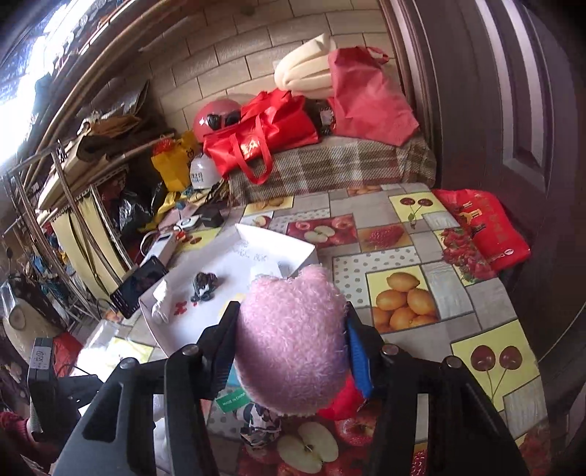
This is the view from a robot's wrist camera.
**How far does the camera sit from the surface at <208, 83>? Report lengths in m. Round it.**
0.84 metres.

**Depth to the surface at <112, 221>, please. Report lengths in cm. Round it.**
93 centimetres.

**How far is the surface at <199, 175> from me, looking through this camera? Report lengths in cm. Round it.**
89 centimetres.

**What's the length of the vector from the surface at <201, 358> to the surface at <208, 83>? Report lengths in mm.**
1207 millimetres.

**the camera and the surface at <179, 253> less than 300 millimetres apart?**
No.

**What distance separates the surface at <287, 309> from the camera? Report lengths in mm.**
100 millimetres.

